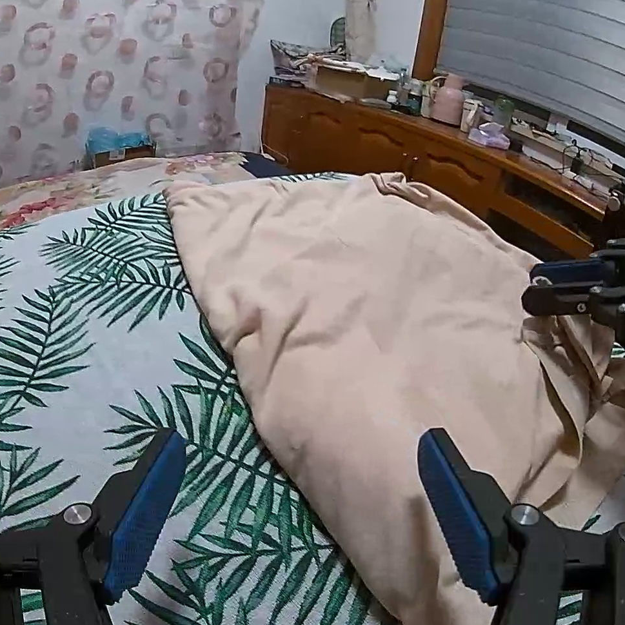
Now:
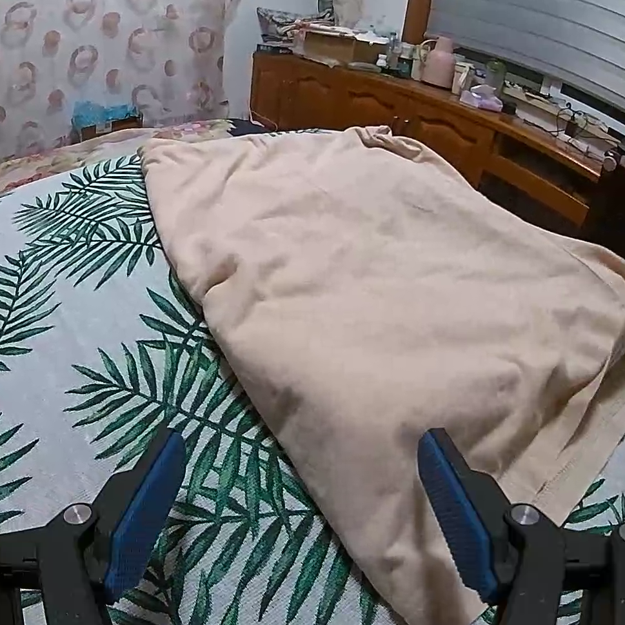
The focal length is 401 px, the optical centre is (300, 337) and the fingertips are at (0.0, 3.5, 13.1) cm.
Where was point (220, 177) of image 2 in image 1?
[245, 223]
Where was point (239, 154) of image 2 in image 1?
[263, 201]
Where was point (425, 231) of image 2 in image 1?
[436, 280]
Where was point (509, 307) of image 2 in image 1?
[512, 352]
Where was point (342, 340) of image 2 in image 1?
[360, 385]
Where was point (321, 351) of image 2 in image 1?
[342, 397]
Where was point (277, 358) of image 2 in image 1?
[302, 404]
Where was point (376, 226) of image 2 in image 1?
[390, 276]
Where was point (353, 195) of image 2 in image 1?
[369, 245]
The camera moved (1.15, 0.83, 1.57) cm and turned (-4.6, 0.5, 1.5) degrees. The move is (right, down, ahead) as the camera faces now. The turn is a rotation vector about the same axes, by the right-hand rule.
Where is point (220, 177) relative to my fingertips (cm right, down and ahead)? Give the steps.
Match in image 1: (245, 223)
Lens distortion: too large to triangulate
Estimated depth ≈ 27.1 cm
Right of the camera ≈ -5.9 cm
Down from the camera ≈ -11.7 cm
From the fingertips = (right, down, depth) - fingertips = (-5.9, -11.7, 27.1) - (0.0, 3.5, 13.1) = (-5.9, -15.2, 14.0) cm
Would the fingertips close on that exact spot? no
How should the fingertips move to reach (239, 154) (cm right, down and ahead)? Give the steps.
Match in image 1: (263, 201)
Lens distortion: too large to triangulate
Estimated depth ≈ 29.9 cm
Right of the camera ≈ -5.0 cm
Down from the camera ≈ -14.9 cm
From the fingertips = (right, down, depth) - fingertips = (-5.0, -14.9, 29.9) - (0.0, 3.5, 13.1) = (-5.0, -18.4, 16.8) cm
Would the fingertips close on that exact spot? no
